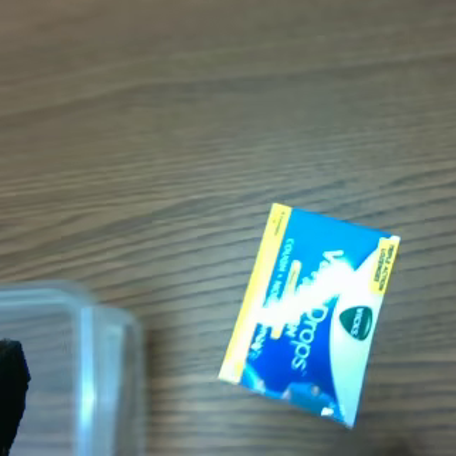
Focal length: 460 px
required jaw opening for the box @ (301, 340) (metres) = 0.077
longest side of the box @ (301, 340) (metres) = 0.109
